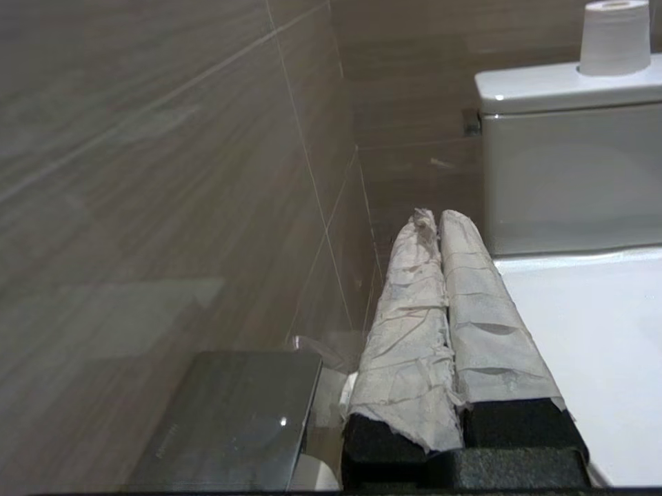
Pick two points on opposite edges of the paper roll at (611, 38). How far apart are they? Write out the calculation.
True size ≈ 9.9 cm
Endpoints: (582, 38), (649, 38)
Size in pixels = 649 − 582 = 67 px
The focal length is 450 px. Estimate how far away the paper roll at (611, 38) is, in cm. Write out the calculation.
Depth = focal length × true size / size in pixels = 450 × 9.9 / 67 = 66.5 cm
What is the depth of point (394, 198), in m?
1.103
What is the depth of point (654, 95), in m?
0.657
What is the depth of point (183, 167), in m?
0.361
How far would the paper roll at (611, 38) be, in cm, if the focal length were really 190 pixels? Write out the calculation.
Depth = focal length × true size / size in pixels = 190 × 9.9 / 67 = 28.1 cm
